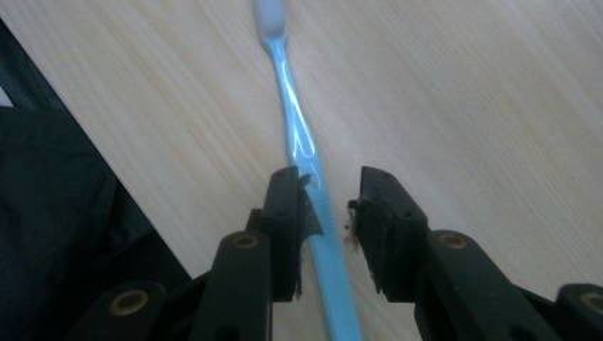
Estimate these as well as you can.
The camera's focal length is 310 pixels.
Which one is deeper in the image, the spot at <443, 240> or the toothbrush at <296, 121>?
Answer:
toothbrush at <296, 121>
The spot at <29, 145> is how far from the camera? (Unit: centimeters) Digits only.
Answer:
20.9
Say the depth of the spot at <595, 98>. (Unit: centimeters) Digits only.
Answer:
15.3
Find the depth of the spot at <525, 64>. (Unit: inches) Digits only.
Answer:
6.0
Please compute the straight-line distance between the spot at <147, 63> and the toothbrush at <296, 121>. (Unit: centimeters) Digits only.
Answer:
7.3
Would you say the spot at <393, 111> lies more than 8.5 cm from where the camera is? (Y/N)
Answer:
Y.
